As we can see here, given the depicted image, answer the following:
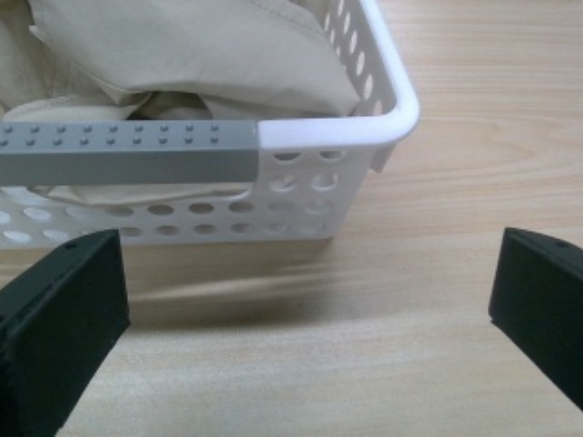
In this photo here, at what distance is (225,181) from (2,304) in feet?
0.199

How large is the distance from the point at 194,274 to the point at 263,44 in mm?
91

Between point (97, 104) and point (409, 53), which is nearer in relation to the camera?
point (97, 104)

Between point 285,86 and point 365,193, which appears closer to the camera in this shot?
point 285,86

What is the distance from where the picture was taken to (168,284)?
0.156m

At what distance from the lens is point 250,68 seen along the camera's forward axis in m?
0.119

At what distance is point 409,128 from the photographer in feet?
0.355

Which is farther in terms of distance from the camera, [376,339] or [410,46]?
[410,46]

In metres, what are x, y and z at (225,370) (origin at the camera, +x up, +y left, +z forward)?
(-0.055, 0.024, 0.140)

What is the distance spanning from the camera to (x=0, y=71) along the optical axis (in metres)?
0.152

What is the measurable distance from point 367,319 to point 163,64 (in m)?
0.117

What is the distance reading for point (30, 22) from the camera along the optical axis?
15.1 cm

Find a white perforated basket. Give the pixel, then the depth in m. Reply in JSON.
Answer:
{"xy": [321, 195], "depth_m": 0.141}

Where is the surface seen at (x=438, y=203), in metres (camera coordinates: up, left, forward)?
(0.007, -0.071, 0.195)

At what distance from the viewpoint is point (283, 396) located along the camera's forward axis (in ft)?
0.452

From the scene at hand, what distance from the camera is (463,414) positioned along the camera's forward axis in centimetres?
14.1

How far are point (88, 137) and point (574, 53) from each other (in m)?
0.328

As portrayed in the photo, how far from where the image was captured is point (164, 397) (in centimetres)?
13.3
